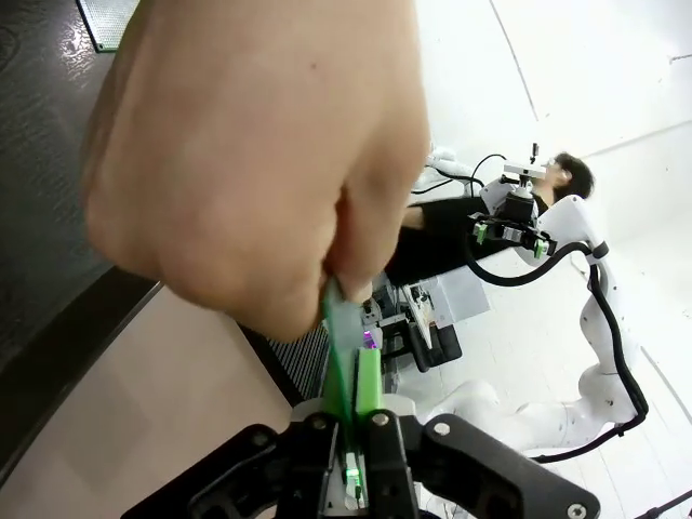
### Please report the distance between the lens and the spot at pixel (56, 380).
20.4 cm.

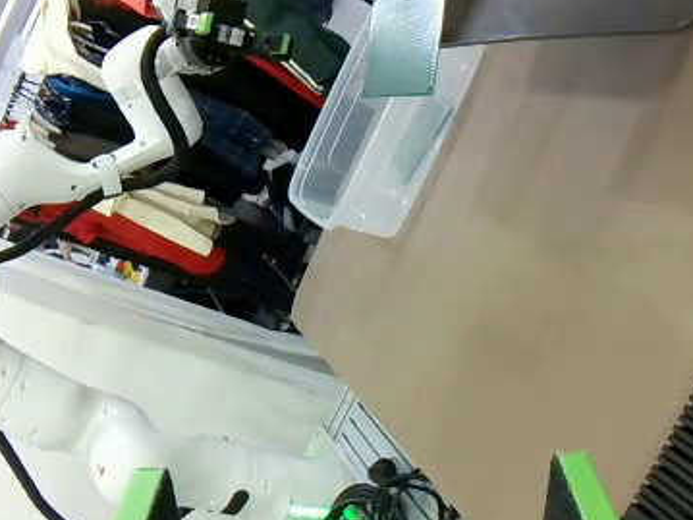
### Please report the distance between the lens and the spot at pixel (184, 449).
94.2 cm.

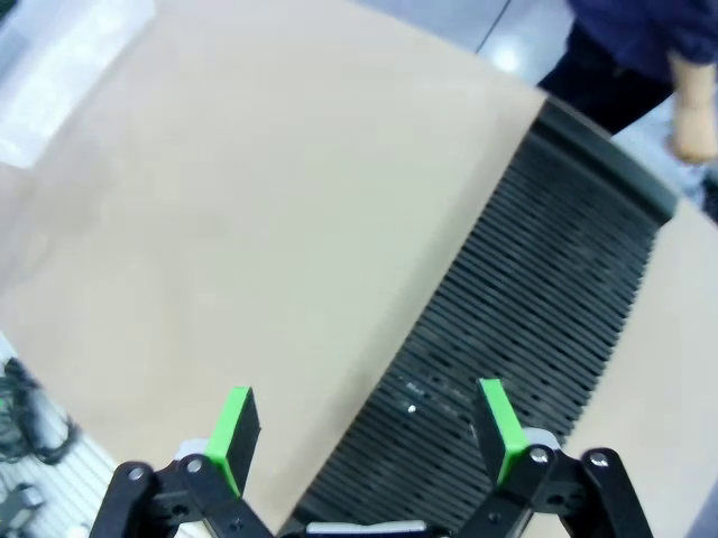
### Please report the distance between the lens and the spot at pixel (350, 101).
39.6 cm.

